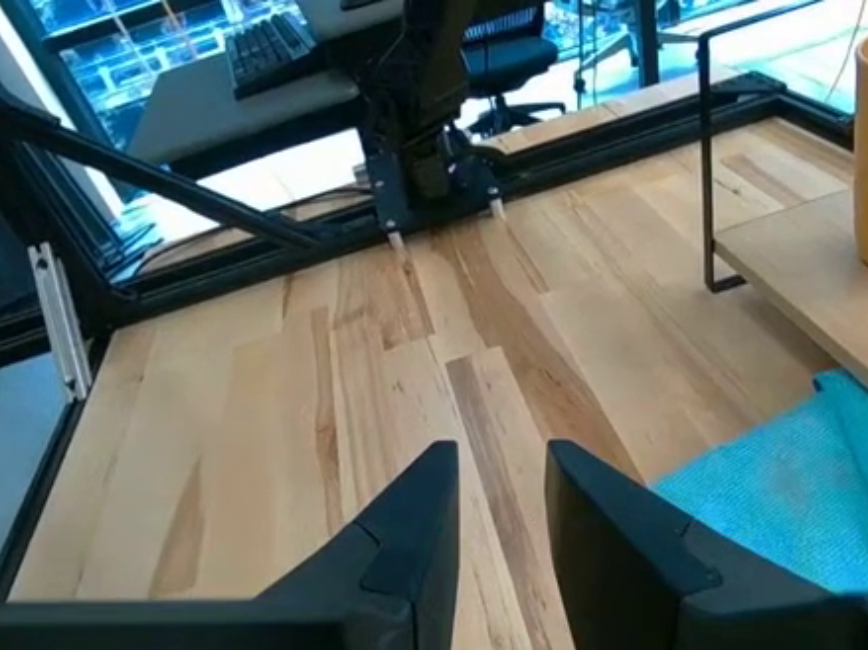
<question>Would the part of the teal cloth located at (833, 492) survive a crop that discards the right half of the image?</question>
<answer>No.</answer>
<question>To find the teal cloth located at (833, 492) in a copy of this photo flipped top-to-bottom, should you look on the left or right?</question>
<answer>Right.</answer>
